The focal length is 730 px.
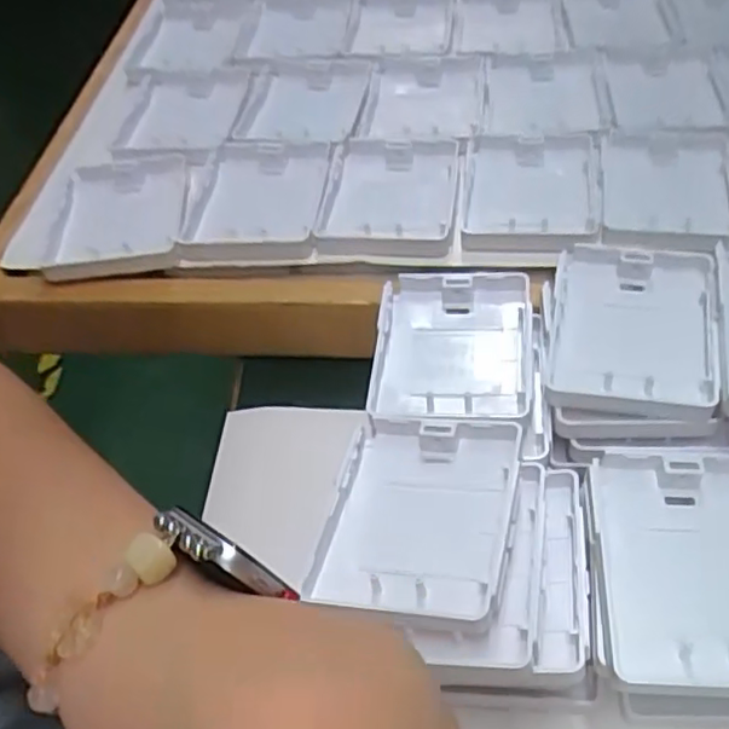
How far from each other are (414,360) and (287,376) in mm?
100

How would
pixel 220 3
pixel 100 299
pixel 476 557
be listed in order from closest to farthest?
1. pixel 476 557
2. pixel 100 299
3. pixel 220 3

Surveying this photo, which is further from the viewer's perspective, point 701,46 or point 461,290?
point 701,46

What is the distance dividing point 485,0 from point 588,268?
0.303 metres

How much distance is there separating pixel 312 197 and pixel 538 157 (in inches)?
5.01

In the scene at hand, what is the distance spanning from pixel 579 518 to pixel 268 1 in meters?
0.472

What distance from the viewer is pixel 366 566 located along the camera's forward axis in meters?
0.252

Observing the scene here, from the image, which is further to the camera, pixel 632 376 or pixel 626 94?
pixel 626 94

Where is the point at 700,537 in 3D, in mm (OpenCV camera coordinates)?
(118, 61, 240)

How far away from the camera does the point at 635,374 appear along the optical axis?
0.929 feet

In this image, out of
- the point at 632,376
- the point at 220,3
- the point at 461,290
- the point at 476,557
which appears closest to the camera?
the point at 476,557

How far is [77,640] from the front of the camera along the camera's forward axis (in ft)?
0.591

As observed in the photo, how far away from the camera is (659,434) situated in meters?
0.279

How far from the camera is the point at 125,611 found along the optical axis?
18.4cm

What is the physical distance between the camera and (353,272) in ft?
1.263

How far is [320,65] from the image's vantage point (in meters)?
0.510

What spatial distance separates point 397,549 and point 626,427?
4.09 inches

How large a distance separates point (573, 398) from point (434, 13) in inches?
14.48

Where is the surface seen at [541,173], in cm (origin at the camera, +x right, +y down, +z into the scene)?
(9.8, -9.8, 41.7)

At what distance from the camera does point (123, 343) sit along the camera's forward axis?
1.334 feet

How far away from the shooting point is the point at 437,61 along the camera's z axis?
0.497 meters

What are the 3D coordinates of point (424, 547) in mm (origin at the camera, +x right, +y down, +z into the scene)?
(22, 66, 251)

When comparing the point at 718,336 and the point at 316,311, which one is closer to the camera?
the point at 718,336
